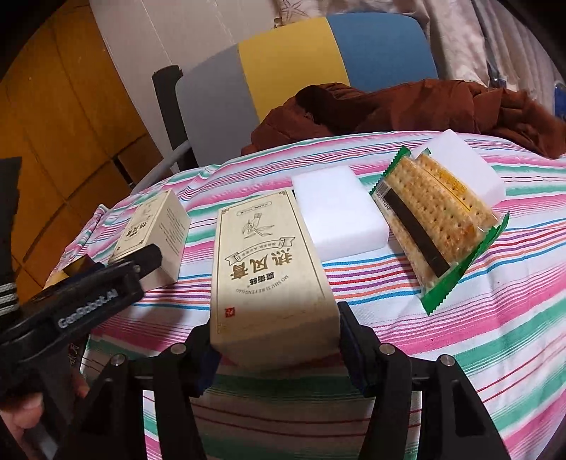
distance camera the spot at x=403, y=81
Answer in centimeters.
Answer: Looks like 51 cm.
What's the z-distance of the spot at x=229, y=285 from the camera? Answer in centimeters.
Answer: Its depth is about 9 cm.
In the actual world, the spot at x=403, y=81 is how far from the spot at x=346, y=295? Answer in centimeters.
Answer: The distance is about 84 cm.
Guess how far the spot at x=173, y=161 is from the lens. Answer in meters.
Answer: It's 0.81 m away.
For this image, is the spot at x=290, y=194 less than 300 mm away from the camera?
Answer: yes
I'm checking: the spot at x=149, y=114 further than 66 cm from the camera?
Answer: yes
